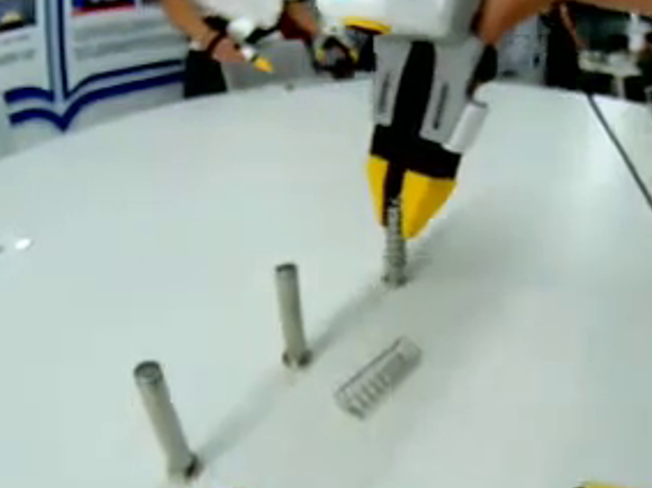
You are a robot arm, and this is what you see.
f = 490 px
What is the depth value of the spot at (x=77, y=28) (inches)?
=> approximately 75.7 in
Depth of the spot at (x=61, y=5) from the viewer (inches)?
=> approximately 71.1 in
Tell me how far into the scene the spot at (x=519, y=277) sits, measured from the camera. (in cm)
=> approximately 33.7 cm
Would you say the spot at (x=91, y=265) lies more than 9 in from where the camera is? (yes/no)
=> yes
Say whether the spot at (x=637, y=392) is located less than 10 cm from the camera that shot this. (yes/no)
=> no
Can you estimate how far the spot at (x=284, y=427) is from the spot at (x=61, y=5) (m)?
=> approximately 2.318 m
